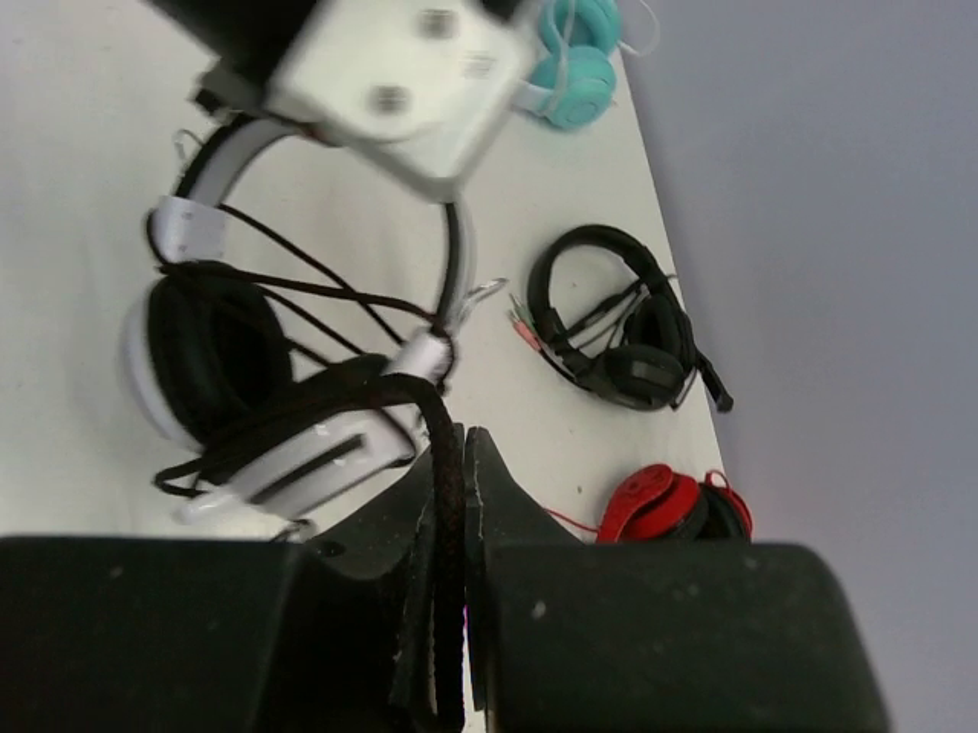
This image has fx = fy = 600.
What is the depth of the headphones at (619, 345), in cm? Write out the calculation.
Actual span ≈ 19.0 cm
Edges: (563, 235), (653, 410)
Apparent span = √((653 - 563)² + (410 - 235)²) = 197 px
Depth = focal length · actual span / apparent span = 600 · 19.0 / 197 = 57.9 cm
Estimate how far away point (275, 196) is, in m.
0.466
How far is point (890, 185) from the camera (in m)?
0.522
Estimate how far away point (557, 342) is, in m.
0.551
